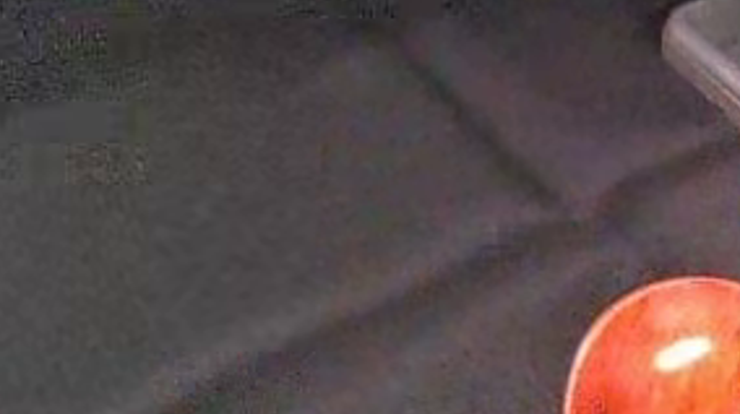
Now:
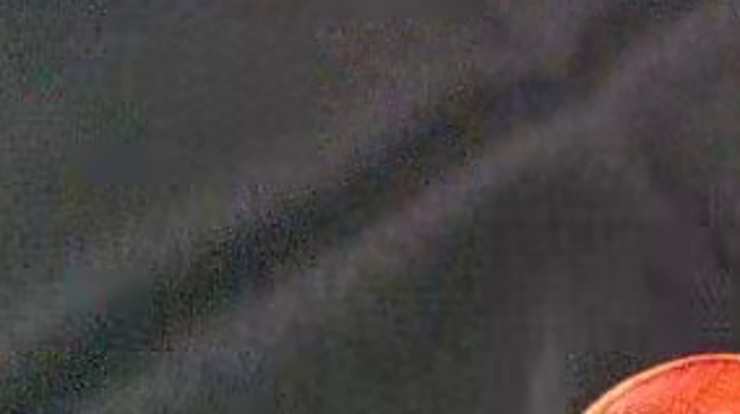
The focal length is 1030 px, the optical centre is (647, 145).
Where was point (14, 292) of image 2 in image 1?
[119, 376]
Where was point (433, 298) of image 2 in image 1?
[476, 384]
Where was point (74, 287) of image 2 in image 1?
[171, 373]
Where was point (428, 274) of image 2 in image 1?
[473, 366]
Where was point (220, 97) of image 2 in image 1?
[310, 236]
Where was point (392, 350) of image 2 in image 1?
out of view
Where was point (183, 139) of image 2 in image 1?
[277, 265]
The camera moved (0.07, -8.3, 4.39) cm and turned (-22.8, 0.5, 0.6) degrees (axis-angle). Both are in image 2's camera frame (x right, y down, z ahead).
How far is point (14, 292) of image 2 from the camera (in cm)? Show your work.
In image 1: (119, 376)
Lens distortion: too large to triangulate
Estimated depth ≈ 23.8 cm
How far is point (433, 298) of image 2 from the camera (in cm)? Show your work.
In image 1: (476, 384)
Lens distortion: small
Corrected for the turn = (476, 384) rotated by (22.8, -0.5, -0.6) degrees = (469, -30)
Shift in y = -30 - 298 = -328 px
Pixels from centre = -30 - 145 = -175 px
Depth = (focal length * move down - pixels from centre * move ahead) / shift = (1030 * (-8.3) - (-175) * 4.39) / (-328) = (-8549 - (-768.25)) / (-328) = -7780.75 / (-328) = 23.7 cm
